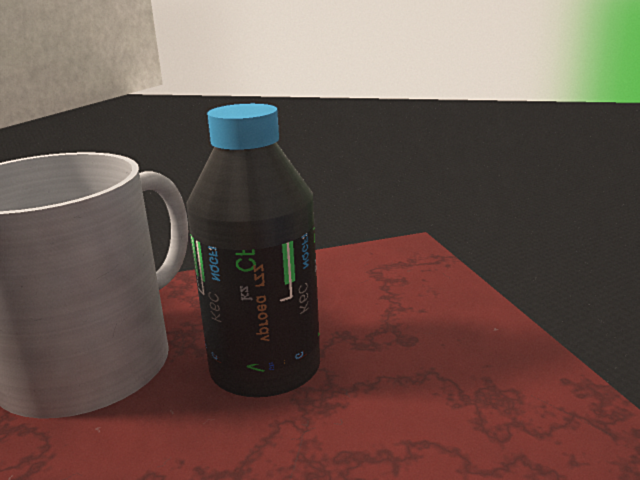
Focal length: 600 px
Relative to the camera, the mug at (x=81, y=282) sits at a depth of 25.7 cm.
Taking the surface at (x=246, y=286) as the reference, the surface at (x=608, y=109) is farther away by 365.4 cm.
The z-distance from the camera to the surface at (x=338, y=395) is 28.5 cm.
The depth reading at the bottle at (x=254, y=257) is 25.5 cm.
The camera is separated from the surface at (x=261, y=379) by 28.1 cm.
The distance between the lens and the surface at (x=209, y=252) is 26.0 cm.
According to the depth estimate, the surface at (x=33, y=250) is 24.4 cm from the camera.
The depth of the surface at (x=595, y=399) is 27.5 cm.
